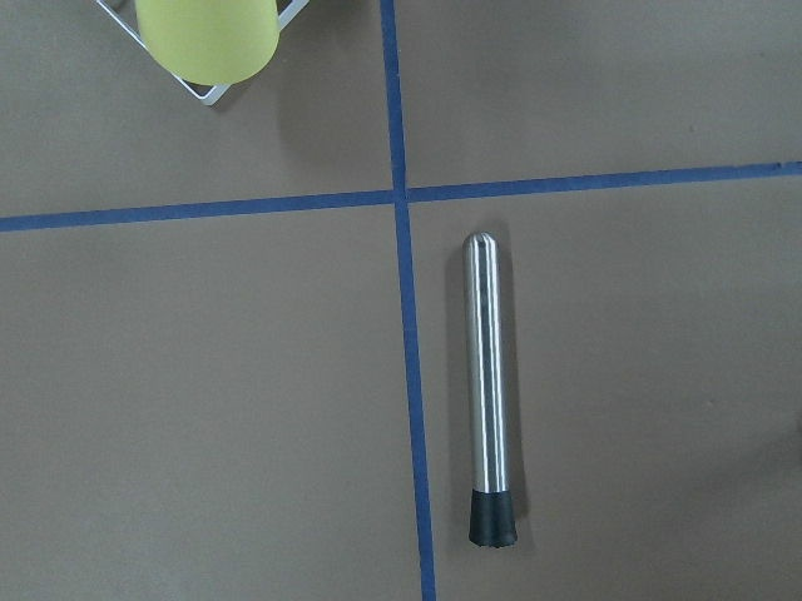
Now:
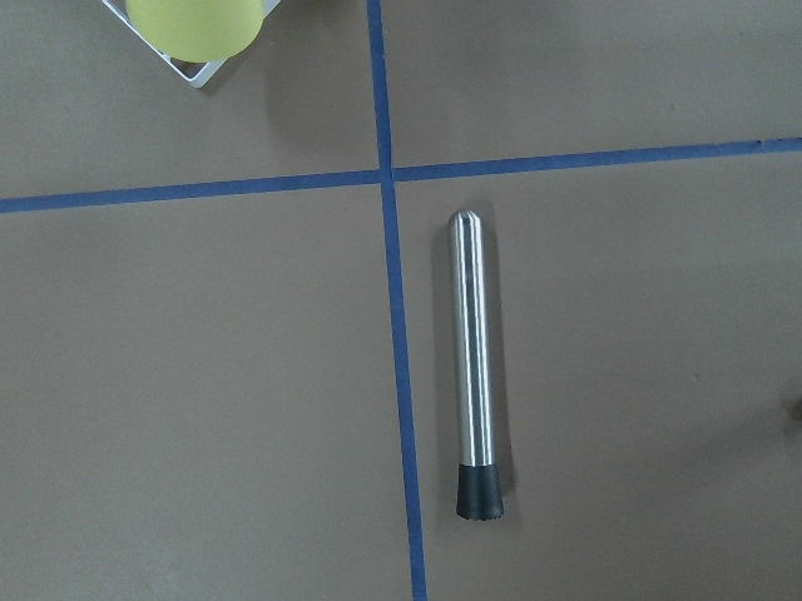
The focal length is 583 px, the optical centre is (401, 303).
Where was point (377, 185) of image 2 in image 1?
[391, 206]
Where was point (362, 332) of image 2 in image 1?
[374, 354]
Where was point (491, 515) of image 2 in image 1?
[505, 542]
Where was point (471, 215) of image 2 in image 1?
[487, 239]
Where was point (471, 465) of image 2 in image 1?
[485, 491]
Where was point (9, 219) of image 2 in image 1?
[17, 237]
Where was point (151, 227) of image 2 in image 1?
[161, 246]
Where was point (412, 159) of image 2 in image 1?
[427, 180]
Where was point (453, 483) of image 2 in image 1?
[465, 508]
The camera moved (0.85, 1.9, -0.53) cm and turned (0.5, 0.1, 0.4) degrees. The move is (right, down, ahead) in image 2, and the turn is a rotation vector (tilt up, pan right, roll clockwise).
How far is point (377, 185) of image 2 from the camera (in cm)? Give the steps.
Same point in image 1: (391, 206)
Lens distortion: small
With the camera's turn undone = (391, 206) rotated by (-0.5, -0.1, -0.4) degrees = (389, 211)
Parallax in y = 211 − 185 = 26 px
Pixels from centre = 211 − 303 = -92 px
Depth = (focal length × move down − pixels from centre × move ahead) ÷ parallax = (583 × 1.9 − (-92) × (-0.53)) ÷ 26 = (1107.7 − 48.76) ÷ 26 = 1058.94 ÷ 26 = 40.7 cm
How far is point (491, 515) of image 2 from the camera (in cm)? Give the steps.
Same point in image 1: (505, 542)
Lens distortion: small
With the camera's turn undone = (505, 542) rotated by (-0.5, -0.1, -0.4) degrees = (506, 547)
Parallax in y = 547 − 515 = 32 px
Pixels from centre = 547 − 303 = 244 px
Depth = (focal length × move down − pixels from centre × move ahead) ÷ parallax = (583 × 1.9 − 244 × (-0.53)) ÷ 32 = (1107.7 − (-129.32)) ÷ 32 = 1237.02 ÷ 32 = 38.7 cm
